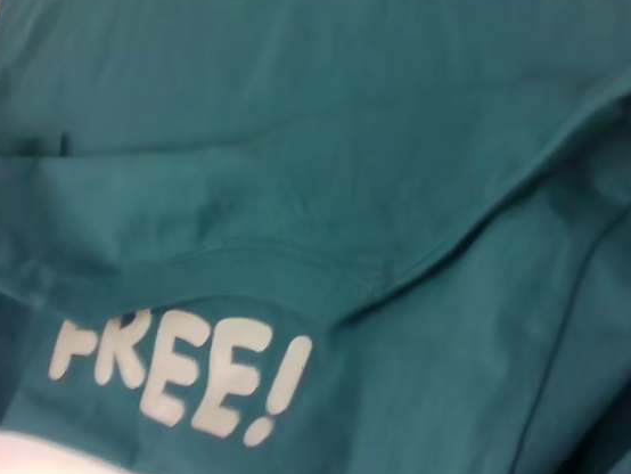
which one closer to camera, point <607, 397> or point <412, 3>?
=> point <607, 397>
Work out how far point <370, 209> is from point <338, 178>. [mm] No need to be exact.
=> 22
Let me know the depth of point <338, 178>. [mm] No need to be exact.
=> 312
